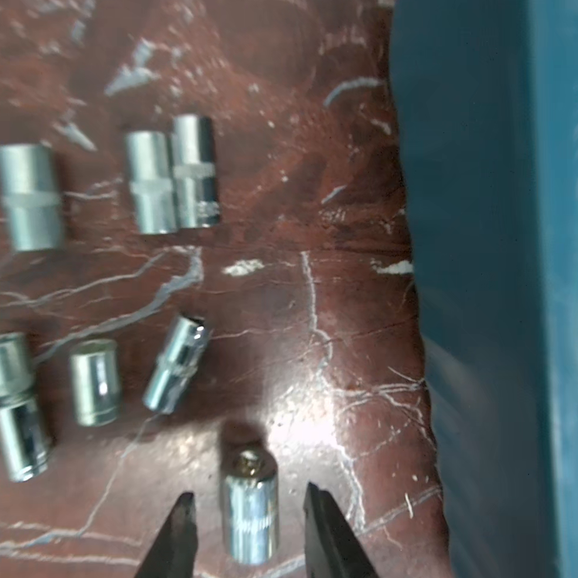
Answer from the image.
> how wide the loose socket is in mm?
About 17 mm
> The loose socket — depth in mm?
About 118 mm
